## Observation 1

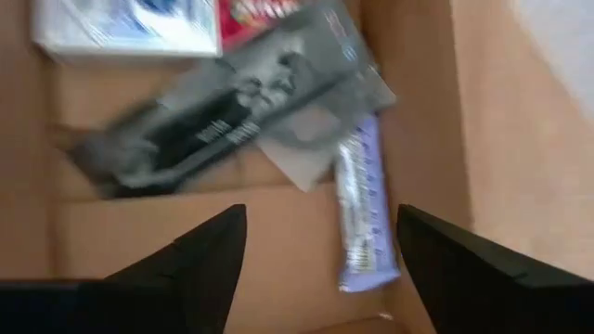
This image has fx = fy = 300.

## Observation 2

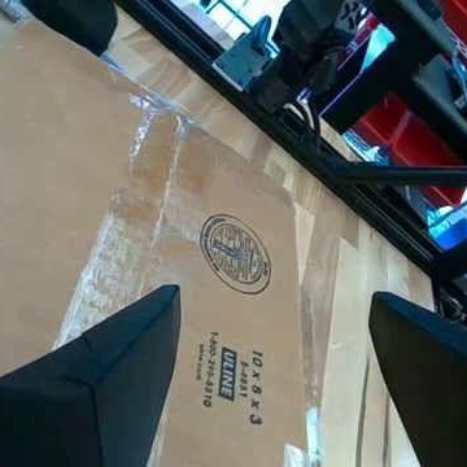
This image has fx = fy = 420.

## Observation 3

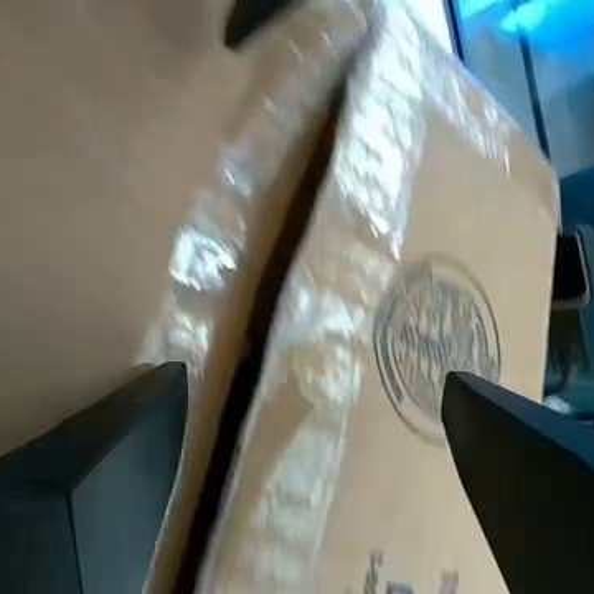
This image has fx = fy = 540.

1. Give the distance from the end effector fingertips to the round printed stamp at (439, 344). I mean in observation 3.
Around 7.5 cm to the round printed stamp at (439, 344).
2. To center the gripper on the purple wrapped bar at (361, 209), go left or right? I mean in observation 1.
The purple wrapped bar at (361, 209)? right.
